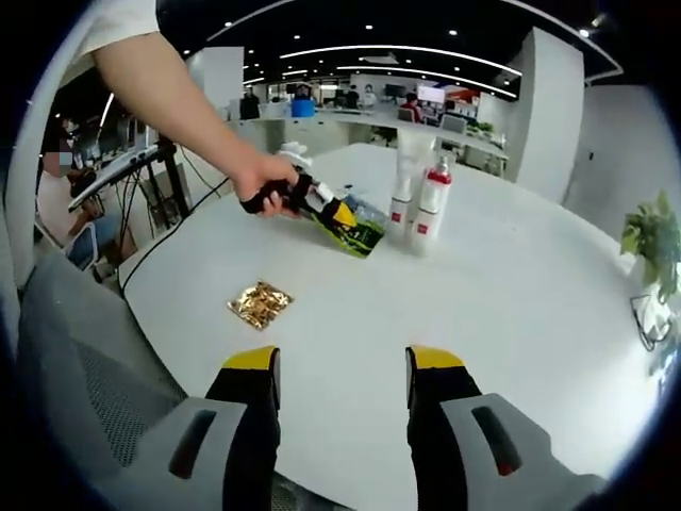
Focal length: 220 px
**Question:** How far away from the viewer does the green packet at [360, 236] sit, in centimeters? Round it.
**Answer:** 37 centimeters

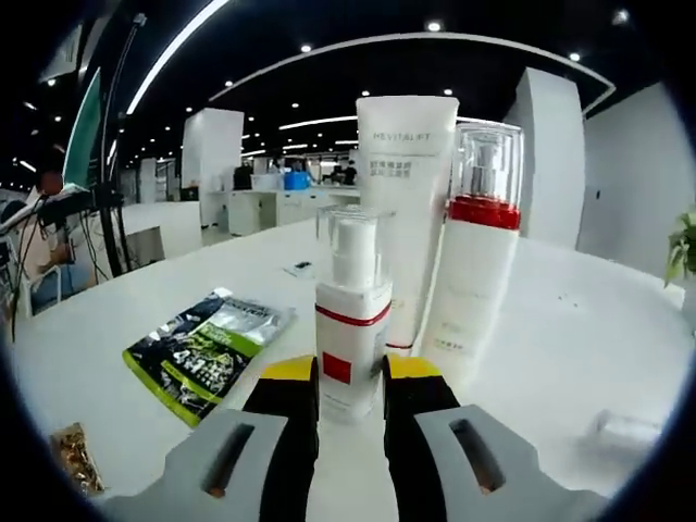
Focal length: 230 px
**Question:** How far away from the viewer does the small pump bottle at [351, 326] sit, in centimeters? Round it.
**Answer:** 9 centimeters

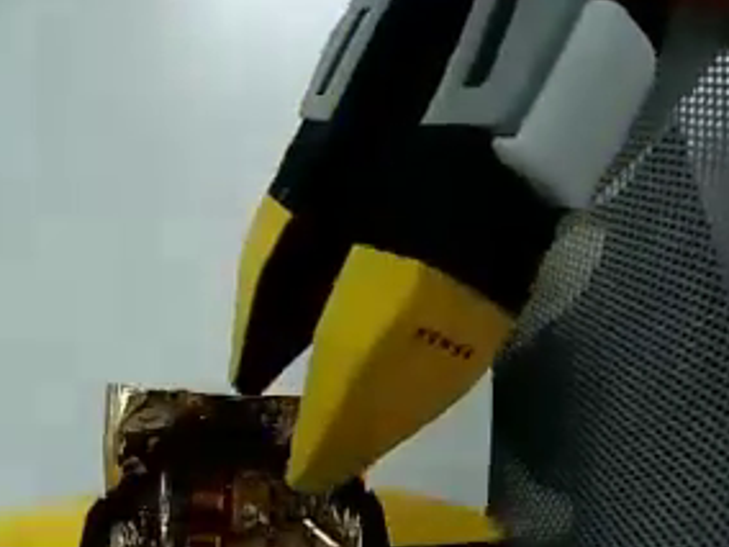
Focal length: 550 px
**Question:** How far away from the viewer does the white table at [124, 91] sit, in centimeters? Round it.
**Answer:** 35 centimeters

